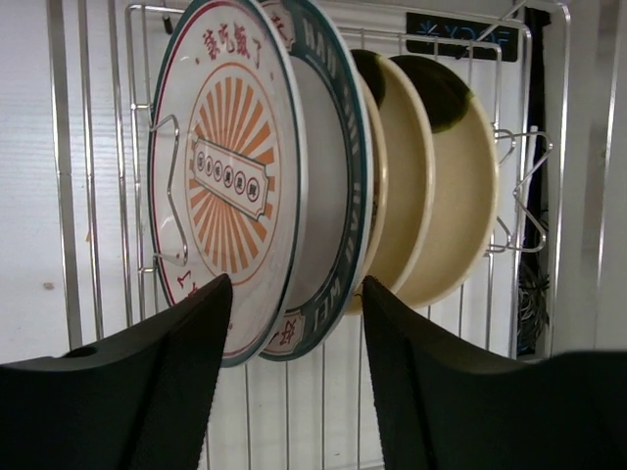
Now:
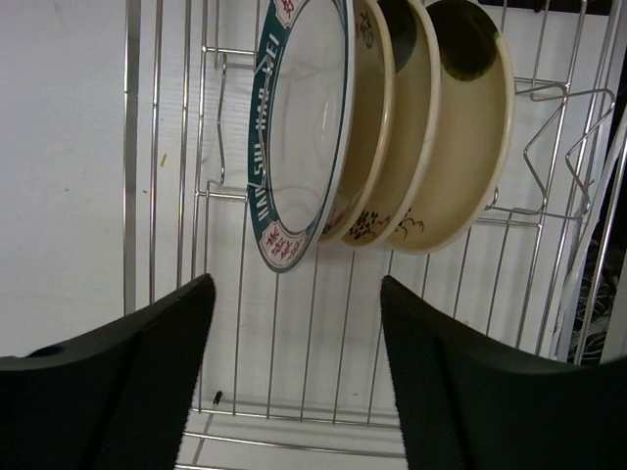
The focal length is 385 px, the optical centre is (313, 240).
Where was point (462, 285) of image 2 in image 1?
hidden
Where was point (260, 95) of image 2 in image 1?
hidden
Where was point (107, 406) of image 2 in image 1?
on the gripper
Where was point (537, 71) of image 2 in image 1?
hidden
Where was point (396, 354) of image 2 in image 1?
on the gripper
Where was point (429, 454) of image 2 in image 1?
on the gripper
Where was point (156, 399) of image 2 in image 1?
on the gripper
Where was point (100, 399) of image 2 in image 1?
on the gripper
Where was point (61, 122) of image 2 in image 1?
out of view
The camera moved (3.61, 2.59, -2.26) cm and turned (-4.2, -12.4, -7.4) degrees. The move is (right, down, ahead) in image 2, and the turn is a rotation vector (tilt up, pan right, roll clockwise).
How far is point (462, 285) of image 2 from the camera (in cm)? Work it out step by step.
In image 1: hidden, so can't triangulate
Depth ≈ 34.3 cm
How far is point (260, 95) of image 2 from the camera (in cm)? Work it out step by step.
In image 1: hidden, so can't triangulate
Depth ≈ 29.4 cm
